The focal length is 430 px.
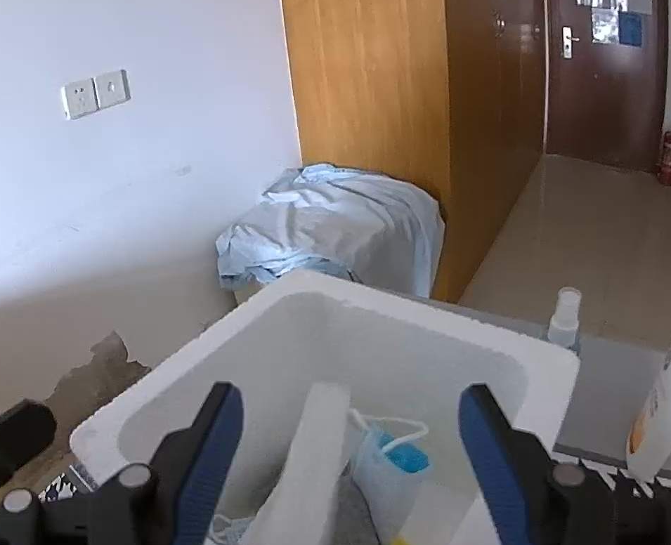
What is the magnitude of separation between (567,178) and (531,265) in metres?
1.36

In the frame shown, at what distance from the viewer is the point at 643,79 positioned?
2.50 m

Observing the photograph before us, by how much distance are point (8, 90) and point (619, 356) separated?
117.0 centimetres

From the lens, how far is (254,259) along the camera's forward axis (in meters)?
1.21

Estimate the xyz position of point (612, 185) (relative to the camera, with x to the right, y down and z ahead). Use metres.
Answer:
(2.020, -0.652, 2.642)

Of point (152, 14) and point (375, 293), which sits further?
point (152, 14)

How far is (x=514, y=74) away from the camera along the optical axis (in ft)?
6.32

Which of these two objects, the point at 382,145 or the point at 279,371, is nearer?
the point at 279,371

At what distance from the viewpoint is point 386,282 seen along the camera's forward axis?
124.1cm

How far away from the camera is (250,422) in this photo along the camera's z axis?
23.7 centimetres

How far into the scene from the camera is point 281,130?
147.2 cm

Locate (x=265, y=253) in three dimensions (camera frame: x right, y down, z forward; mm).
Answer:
(-196, -54, 1196)

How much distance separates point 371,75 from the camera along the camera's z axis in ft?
4.21

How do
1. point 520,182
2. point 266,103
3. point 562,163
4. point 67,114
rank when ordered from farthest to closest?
point 562,163, point 520,182, point 266,103, point 67,114

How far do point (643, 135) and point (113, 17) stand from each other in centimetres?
362.0

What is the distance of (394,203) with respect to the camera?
50.91 inches

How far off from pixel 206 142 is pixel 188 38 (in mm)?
327

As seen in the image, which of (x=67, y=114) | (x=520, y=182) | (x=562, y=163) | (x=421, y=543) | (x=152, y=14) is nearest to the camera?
(x=421, y=543)

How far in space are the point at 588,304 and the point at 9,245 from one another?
1.99 m

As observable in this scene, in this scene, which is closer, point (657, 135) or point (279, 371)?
point (279, 371)

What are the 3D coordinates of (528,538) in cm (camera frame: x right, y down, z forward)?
(3.4, 4.8, 6.1)

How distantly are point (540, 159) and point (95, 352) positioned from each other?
336.9cm

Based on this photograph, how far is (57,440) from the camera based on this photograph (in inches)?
36.17
